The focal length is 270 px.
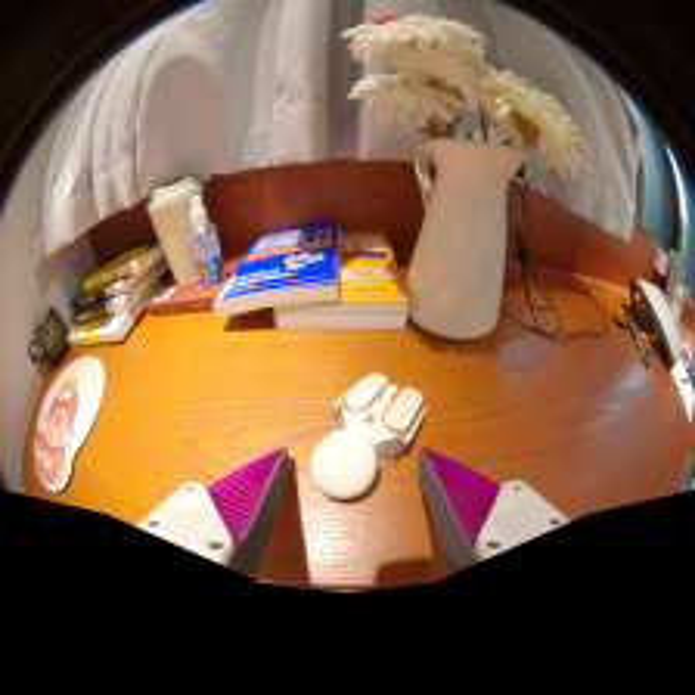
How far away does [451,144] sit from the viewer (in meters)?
0.17

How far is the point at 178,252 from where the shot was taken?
0.32 m

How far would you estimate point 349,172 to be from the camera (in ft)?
1.19

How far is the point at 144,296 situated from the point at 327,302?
320mm

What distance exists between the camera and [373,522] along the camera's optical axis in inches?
6.32

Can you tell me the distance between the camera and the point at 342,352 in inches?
11.27

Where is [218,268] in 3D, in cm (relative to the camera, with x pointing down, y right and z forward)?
(-10.8, -17.8, 33.4)

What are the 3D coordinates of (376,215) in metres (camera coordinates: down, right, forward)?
(-0.219, 0.048, 0.416)

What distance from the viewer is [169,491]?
16.6 centimetres

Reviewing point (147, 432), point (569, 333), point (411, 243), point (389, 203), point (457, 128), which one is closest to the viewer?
point (457, 128)

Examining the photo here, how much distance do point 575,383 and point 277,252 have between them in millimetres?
426

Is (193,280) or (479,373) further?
(193,280)

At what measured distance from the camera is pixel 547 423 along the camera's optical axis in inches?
8.10

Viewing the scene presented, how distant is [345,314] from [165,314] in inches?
11.11

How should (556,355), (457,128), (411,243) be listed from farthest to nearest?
(411,243) → (556,355) → (457,128)

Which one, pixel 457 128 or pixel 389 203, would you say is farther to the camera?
pixel 389 203

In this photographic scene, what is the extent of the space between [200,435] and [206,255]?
23.1cm

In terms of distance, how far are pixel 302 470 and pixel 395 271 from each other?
0.832 ft

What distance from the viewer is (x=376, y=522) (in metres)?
0.16

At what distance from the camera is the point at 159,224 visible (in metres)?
0.28

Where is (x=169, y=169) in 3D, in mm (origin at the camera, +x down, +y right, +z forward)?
(-247, -249, 247)

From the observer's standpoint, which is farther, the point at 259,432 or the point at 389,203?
the point at 389,203

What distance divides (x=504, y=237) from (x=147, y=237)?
0.61 metres
